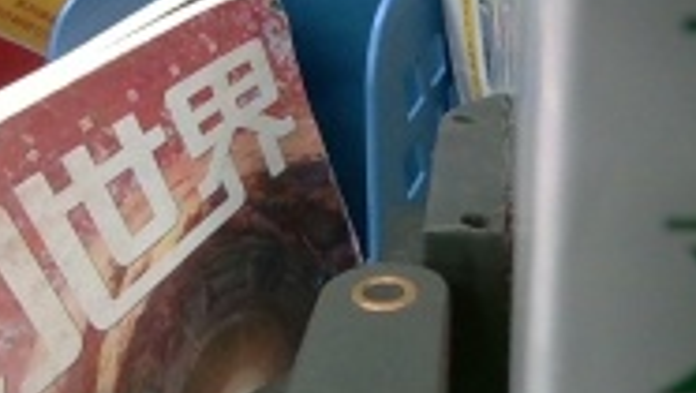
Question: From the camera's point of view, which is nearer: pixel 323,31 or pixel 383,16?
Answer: pixel 383,16

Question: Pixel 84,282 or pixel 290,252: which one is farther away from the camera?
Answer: pixel 290,252

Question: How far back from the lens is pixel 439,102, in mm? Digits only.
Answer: 215

